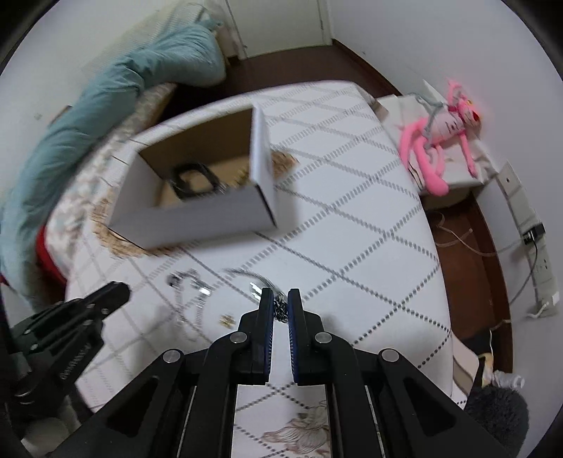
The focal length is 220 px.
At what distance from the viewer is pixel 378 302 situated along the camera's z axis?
0.167 metres

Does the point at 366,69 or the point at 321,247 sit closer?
the point at 321,247

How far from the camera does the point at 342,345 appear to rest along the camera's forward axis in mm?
67

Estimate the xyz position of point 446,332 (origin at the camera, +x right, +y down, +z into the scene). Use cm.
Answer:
(14.8, 8.3, 13.8)

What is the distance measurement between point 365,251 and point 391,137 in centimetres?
54.1

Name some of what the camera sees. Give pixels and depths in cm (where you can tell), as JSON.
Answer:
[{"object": "thin silver chain", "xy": [191, 282]}, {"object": "round table", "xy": [369, 229], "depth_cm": 19.5}, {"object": "pink plush toy", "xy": [442, 137], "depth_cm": 47.9}, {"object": "heavy silver chain", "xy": [279, 310]}]

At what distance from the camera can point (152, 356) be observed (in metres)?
0.182

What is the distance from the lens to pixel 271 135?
0.277 meters

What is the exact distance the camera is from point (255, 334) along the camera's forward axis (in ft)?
0.257

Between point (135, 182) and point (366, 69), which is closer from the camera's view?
point (135, 182)

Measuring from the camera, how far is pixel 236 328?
0.181 meters

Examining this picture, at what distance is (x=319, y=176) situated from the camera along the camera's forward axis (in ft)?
0.759

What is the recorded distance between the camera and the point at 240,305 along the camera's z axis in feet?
0.624

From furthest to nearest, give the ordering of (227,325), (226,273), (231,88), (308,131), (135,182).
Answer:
1. (231,88)
2. (308,131)
3. (135,182)
4. (226,273)
5. (227,325)

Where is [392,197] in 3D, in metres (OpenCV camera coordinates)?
(0.118, -0.044, 0.203)

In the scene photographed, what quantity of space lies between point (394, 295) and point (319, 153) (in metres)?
0.179

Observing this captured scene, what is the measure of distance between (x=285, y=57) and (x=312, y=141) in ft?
6.191

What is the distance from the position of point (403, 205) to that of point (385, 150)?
8.3 centimetres
